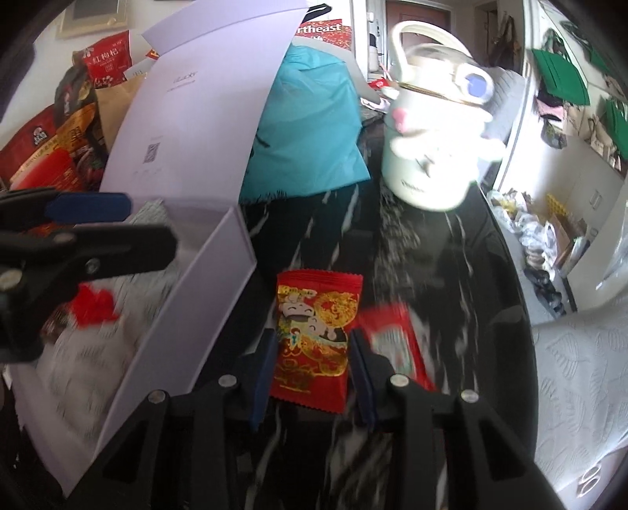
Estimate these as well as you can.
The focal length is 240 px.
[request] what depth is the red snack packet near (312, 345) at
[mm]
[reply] It's roughly 119mm from the lens.
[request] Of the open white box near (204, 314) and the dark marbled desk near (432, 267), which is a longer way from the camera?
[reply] My answer is the dark marbled desk.
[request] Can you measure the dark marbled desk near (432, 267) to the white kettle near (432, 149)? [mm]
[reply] About 96mm apart.
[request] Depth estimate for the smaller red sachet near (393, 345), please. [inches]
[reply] 5.3in or so.
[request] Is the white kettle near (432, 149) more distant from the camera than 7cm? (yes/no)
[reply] yes
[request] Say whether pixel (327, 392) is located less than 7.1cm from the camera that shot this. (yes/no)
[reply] no
